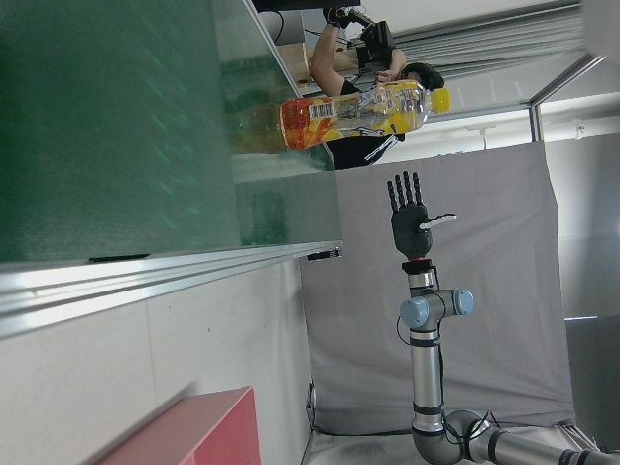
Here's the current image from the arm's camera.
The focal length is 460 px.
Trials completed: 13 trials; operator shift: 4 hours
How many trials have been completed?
13 trials

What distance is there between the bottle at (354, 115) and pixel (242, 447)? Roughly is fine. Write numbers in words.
Fifty centimetres

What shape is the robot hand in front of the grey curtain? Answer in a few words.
Like a human hand, with fingers

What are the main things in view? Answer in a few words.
Bottle, green tabletop, robot arm, person, grey curtain, red box-like object

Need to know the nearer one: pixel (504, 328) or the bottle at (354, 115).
The bottle at (354, 115)

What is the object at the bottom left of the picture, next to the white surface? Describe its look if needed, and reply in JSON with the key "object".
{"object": "pinkish-red box-like object"}

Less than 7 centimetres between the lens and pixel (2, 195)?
No

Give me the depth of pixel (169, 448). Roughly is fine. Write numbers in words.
Forty-eight centimetres

